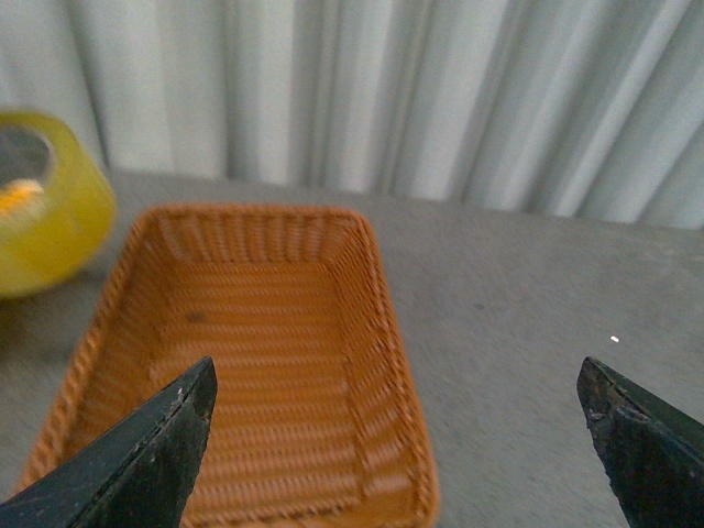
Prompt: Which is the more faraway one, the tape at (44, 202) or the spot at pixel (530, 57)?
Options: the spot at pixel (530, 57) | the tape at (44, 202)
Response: the spot at pixel (530, 57)

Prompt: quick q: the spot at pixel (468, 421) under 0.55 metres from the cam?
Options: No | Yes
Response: Yes

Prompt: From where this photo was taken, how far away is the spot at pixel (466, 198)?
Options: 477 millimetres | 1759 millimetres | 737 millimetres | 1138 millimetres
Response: 737 millimetres

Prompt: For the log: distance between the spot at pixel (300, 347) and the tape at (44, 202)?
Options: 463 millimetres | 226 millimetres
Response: 226 millimetres

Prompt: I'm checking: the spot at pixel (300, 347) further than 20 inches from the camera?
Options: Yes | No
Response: No

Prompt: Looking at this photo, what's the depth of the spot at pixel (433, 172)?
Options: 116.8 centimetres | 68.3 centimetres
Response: 68.3 centimetres

